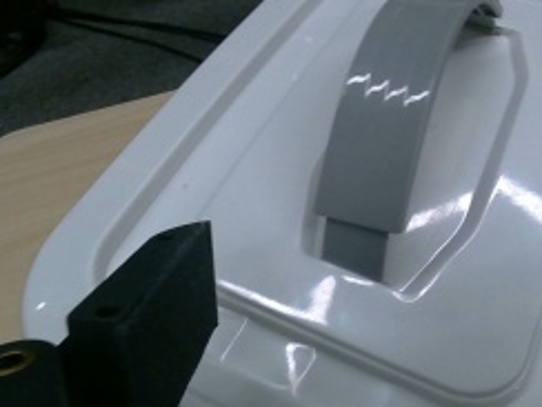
A string stretched from the handle seen at (405,105) to pixel (3,356) would measure 9.8 cm.
The handle seen at (405,105) is at a depth of 12.0 cm.
Seen from the camera, pixel (114,210) lies at a depth of 15.0 cm.
From the viewpoint, pixel (78,27) is farther than pixel (385,187) by approximately 145.5 cm.
From the viewpoint of this photo, pixel (52,156) is 35.6 cm away.
Relative to the camera, pixel (3,356) sits at a depth of 6.7 cm.
